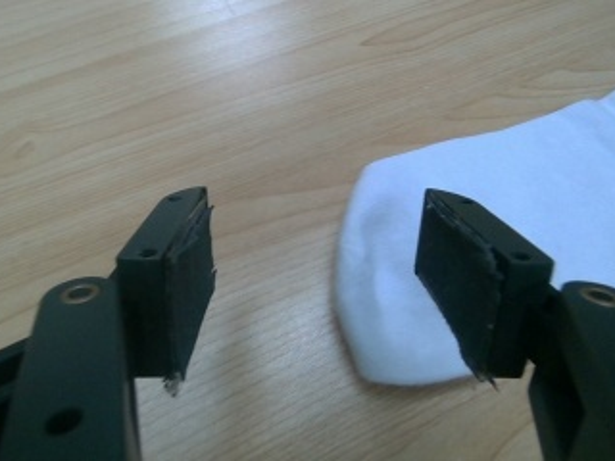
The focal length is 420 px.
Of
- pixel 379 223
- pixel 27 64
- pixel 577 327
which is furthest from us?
pixel 27 64

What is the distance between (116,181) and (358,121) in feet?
0.332

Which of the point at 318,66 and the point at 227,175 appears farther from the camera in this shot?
the point at 318,66

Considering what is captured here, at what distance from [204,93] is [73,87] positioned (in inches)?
2.39

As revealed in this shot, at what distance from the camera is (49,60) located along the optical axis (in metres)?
0.192

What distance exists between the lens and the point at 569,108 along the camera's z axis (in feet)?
0.579

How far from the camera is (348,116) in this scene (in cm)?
17.7

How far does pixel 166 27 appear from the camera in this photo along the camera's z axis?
203mm

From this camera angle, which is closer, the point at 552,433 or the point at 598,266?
the point at 552,433

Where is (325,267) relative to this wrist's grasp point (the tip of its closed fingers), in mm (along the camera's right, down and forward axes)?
(1, 11, 33)

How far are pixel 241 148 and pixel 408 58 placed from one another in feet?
0.295

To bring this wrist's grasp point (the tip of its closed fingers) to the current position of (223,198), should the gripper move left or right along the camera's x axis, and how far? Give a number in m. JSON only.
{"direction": "left", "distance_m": 0.037}

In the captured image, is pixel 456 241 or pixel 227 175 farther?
pixel 227 175

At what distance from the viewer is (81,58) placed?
19.3 centimetres

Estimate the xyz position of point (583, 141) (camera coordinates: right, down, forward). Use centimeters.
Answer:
(10.7, -3.5, 16.7)

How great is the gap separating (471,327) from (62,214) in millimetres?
145

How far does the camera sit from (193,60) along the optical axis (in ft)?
0.631

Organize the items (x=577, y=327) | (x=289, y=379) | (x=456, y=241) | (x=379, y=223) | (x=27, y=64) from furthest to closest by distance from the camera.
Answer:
1. (x=27, y=64)
2. (x=379, y=223)
3. (x=289, y=379)
4. (x=456, y=241)
5. (x=577, y=327)

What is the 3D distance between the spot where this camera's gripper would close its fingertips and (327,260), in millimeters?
35

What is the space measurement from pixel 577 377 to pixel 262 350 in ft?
0.290

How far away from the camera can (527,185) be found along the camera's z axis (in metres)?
0.156

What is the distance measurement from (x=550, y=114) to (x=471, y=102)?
31 mm

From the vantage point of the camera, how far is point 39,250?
0.480ft

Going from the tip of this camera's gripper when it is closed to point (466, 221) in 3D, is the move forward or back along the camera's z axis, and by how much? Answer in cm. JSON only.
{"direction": "back", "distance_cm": 2.0}

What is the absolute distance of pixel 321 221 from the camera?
0.503 feet

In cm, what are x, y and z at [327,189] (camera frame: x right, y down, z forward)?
(0.7, -1.6, 16.0)

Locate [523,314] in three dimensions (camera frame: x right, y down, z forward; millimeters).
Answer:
(40, 16, 79)
